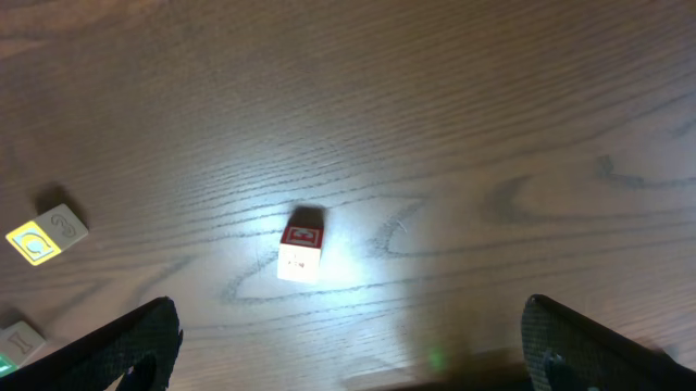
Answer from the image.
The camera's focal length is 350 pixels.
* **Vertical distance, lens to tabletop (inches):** 10
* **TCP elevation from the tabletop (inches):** 7
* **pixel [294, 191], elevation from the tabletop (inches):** 0
